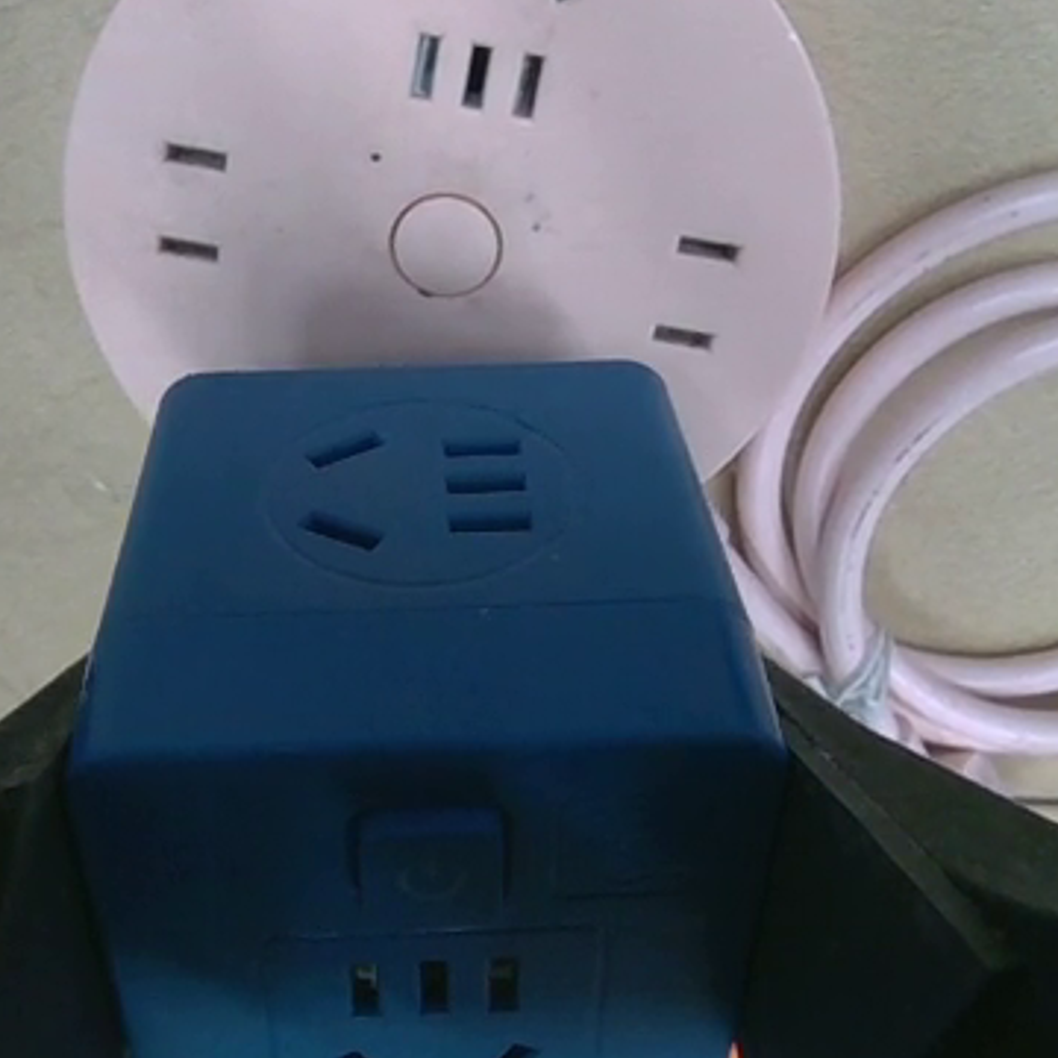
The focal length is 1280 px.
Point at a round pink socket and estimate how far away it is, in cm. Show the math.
Pixel: (456, 130)
Edge pixels: (82, 95), (835, 177)
Span in pixels = sqrt((835 - 82)^2 + (177 - 95)^2) = 757 px
Real span ≈ 9.4 cm
Distance = focal length * real span / span in pixels = 1280 * 9.4 / 757 = 15.9 cm
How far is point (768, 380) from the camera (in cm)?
17.3
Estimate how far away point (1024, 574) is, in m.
0.221
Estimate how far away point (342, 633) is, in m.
0.104
